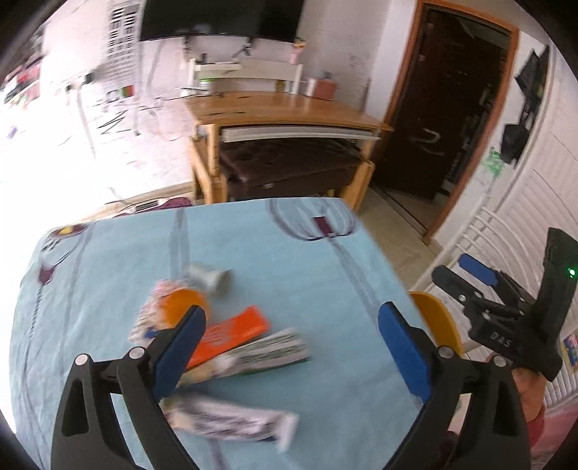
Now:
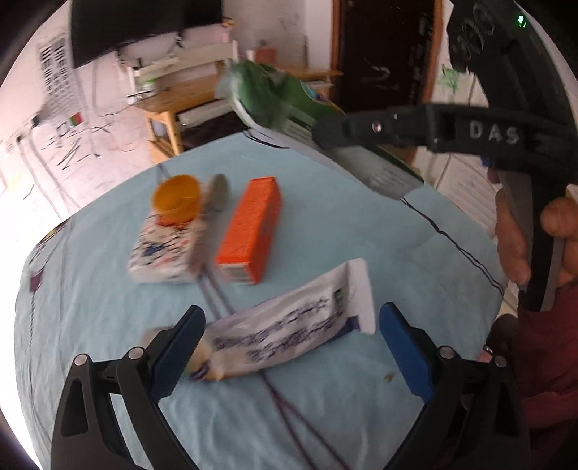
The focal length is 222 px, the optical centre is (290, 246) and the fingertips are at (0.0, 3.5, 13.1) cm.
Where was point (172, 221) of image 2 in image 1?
[171, 309]
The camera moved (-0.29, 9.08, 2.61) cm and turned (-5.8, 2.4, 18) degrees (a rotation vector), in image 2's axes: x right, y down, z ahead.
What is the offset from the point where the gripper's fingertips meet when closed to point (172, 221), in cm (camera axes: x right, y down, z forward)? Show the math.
Match in image 1: (171, 309)
Lens distortion: too large to triangulate
Depth ≈ 16.1 cm
Right of the camera ≈ -9.6 cm
Down from the camera ≈ -2.1 cm
Offset = (right, down, depth) - fingertips = (-9.6, -2.1, 16.1) - (0.0, 3.5, 13.1) = (-9.6, -5.6, 3.0) cm
Would closing now pinch that exact spot? no
